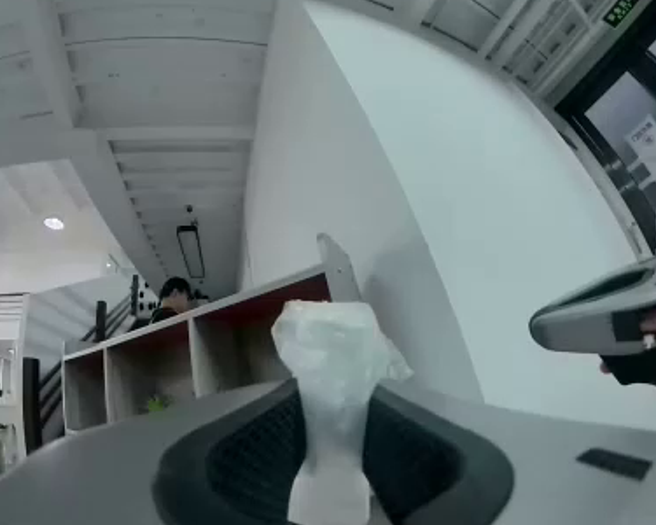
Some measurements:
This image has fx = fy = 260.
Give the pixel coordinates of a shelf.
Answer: x=181, y=352
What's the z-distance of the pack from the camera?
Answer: 9.5 cm
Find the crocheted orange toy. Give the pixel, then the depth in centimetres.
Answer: Can't see any crocheted orange toy
